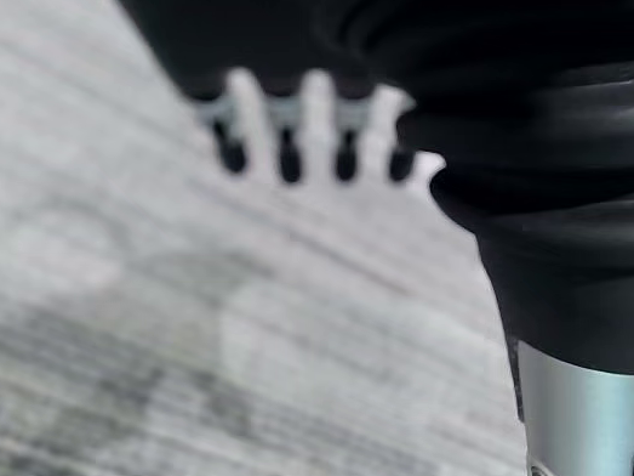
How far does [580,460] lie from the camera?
0.314 ft

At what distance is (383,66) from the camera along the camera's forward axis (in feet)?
0.239

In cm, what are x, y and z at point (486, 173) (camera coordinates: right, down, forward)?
(3.4, -1.3, 7.5)

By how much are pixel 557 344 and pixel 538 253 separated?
0.091 ft

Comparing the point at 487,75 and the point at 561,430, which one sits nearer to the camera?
the point at 487,75

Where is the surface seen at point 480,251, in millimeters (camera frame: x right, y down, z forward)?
(40, 3, 90)

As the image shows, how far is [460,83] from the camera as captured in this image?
0.213 ft

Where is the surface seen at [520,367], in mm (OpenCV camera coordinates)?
(55, 35, 99)

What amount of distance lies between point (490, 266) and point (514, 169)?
28 millimetres

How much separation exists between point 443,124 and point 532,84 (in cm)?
1.6

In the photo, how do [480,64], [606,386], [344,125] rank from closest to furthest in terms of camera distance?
[480,64], [606,386], [344,125]

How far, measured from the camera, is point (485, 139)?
0.066 m

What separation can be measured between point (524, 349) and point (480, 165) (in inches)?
2.00

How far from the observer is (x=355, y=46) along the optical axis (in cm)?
7.4

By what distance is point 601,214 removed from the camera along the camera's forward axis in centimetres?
6.4

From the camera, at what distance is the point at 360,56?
7.6cm

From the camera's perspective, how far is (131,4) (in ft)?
0.277

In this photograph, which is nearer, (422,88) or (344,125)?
(422,88)

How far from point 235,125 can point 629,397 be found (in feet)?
0.485

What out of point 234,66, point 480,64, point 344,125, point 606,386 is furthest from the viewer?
point 344,125

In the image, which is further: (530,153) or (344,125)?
(344,125)

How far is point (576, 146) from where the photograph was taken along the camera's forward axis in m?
0.058
